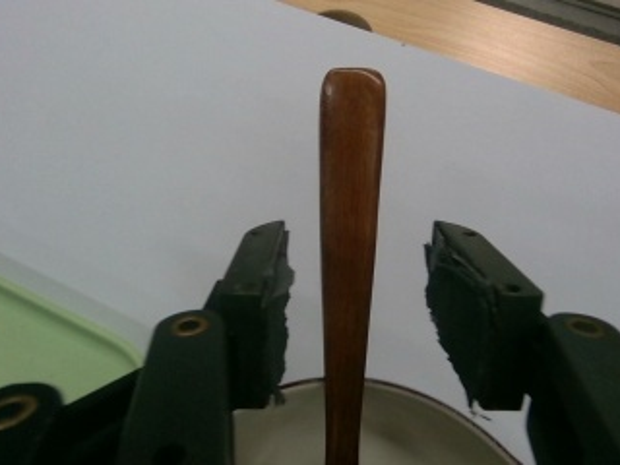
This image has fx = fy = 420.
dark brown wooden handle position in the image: (349, 252)
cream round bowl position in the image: (398, 427)
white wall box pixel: Can't see any white wall box.
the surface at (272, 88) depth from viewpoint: 25.8 centimeters.
